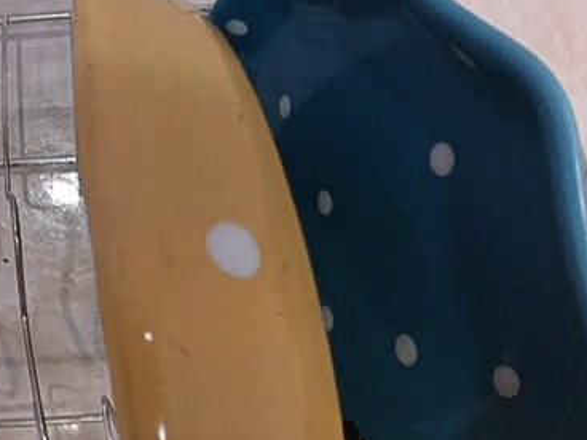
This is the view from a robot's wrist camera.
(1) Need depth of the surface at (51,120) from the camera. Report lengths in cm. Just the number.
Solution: 23.5
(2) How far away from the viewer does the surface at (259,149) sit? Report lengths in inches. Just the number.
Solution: 3.2
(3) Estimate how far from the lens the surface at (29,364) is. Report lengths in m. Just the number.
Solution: 0.232
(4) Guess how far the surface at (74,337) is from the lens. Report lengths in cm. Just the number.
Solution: 23.9
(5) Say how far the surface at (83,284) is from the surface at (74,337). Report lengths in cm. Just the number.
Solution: 2.5
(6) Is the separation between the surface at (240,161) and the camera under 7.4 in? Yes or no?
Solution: yes
